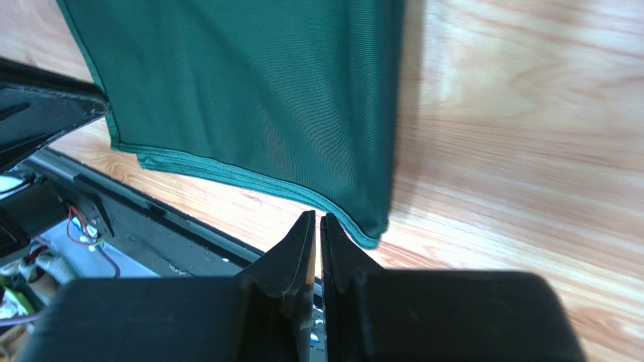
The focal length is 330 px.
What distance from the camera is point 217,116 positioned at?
0.211 meters

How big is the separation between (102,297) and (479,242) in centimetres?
16.8

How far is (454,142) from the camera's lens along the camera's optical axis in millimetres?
142

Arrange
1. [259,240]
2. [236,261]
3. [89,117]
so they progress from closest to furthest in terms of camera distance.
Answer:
[89,117] → [259,240] → [236,261]

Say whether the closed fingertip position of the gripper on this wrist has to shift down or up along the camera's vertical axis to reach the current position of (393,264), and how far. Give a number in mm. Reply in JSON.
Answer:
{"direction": "down", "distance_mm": 36}

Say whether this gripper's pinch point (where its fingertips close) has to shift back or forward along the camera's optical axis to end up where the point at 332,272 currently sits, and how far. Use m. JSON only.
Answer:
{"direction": "back", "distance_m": 0.071}

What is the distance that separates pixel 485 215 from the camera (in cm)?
15.4

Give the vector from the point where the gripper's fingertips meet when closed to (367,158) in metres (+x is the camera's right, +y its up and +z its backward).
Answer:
(0.026, 0.028, -0.015)

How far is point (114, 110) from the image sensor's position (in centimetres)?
26.4

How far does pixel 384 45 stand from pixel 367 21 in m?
0.012

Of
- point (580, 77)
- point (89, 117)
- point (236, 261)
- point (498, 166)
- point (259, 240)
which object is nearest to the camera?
point (580, 77)

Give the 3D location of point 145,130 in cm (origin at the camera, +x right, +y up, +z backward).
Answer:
(-13.8, 3.9, -25.9)

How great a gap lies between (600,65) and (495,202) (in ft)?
0.213

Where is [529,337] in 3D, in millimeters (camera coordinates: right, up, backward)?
(20, -15, -30)

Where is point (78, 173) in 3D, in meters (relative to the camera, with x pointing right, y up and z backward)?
(-0.298, 0.008, -0.400)

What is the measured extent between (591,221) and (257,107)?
17.0cm

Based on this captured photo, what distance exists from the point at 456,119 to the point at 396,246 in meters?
0.088

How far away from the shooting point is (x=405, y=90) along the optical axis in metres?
0.140

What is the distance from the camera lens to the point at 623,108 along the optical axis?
0.350 ft

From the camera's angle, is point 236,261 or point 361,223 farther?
point 236,261

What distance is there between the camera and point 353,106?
155 mm

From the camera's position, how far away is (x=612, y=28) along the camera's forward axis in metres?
0.098

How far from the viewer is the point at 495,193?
145mm

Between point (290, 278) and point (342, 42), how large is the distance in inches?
4.25

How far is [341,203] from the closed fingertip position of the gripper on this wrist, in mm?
45

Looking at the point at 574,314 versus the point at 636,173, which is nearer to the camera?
the point at 636,173

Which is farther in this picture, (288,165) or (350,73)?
(288,165)
